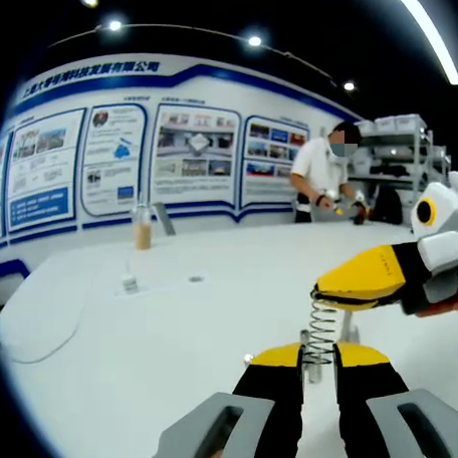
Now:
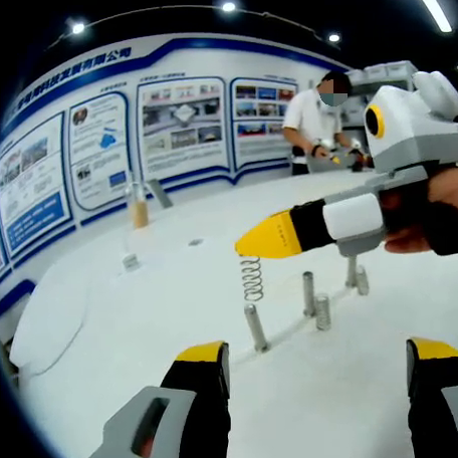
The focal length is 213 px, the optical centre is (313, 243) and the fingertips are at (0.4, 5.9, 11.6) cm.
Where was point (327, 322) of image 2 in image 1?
[318, 375]
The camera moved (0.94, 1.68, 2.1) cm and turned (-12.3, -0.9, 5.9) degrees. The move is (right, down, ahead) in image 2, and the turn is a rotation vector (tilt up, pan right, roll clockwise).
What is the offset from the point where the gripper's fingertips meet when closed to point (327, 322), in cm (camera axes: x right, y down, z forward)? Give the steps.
In image 1: (318, 375)
Lens distortion: too large to triangulate
Depth by eye ≈ 22.9 cm
Right of the camera ≈ 1.6 cm
Down from the camera ≈ 8.9 cm
From the fingertips = (right, down, depth) - fingertips = (1.6, 8.9, 22.9) - (0.4, 5.9, 11.6) = (1.2, 3.0, 11.3) cm
Between the fingers? no
